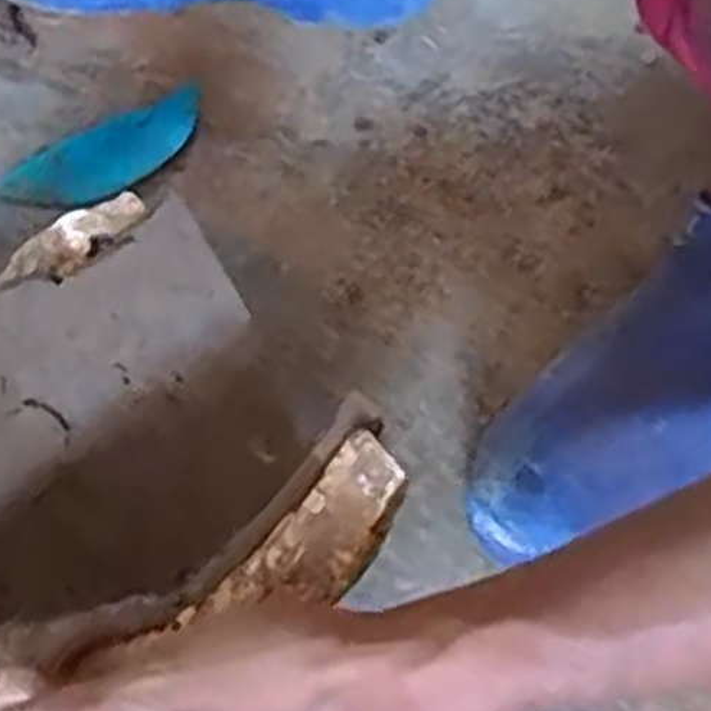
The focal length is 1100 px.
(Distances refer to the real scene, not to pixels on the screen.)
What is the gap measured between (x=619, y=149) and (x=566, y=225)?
6.0 centimetres

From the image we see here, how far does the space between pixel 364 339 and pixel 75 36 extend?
10.13 inches

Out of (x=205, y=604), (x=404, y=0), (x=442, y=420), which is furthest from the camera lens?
(x=404, y=0)

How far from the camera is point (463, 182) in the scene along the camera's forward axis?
22.85 inches

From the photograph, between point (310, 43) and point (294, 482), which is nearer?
point (294, 482)

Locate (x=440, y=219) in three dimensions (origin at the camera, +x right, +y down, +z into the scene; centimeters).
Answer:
(4.3, -6.9, 56.5)

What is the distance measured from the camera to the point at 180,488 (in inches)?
19.81

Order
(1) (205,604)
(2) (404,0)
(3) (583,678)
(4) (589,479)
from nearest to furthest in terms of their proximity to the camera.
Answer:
1. (3) (583,678)
2. (1) (205,604)
3. (4) (589,479)
4. (2) (404,0)

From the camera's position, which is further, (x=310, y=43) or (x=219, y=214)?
(x=310, y=43)

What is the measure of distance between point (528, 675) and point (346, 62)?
408 mm

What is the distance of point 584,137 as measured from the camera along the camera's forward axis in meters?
0.596

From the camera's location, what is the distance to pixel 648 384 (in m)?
0.445

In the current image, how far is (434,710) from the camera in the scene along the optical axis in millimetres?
308

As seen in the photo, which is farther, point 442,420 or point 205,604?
point 442,420

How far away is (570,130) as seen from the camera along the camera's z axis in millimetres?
599

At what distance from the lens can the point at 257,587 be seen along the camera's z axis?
0.354 meters

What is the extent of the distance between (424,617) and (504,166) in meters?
0.329

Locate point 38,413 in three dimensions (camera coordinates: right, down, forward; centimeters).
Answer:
(-12.6, 2.3, 43.2)

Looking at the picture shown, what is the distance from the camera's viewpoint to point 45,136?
583mm

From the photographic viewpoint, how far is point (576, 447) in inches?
17.26

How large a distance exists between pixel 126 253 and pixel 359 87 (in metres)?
0.238

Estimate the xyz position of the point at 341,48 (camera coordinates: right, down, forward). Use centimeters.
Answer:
(-0.8, -17.6, 62.7)

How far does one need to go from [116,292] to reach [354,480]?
0.129 m
